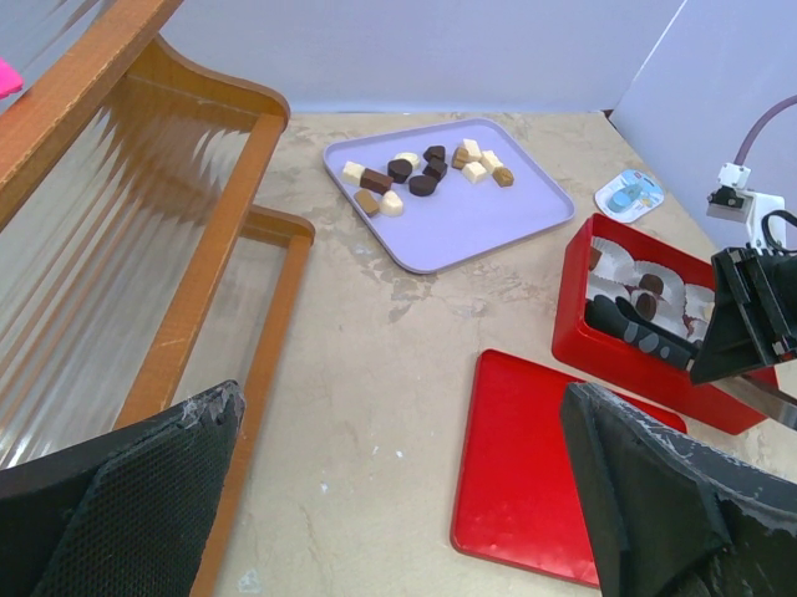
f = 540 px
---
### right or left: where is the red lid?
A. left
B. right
B. right

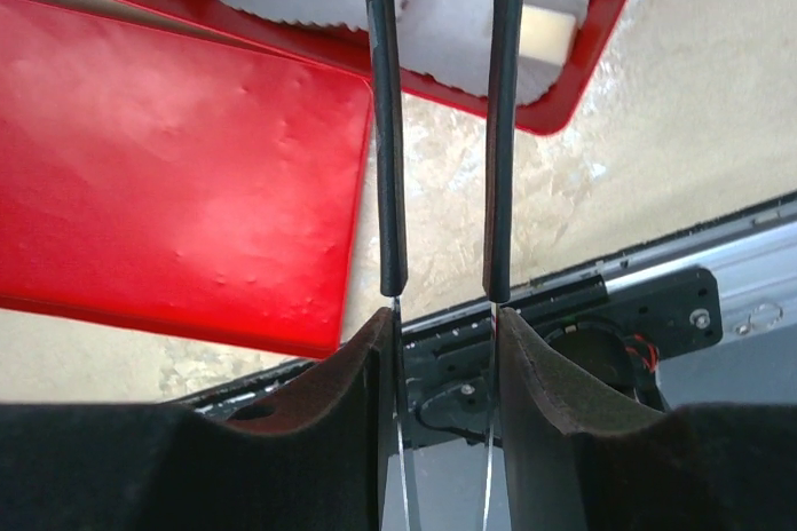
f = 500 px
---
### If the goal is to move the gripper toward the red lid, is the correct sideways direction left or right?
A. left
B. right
A. left

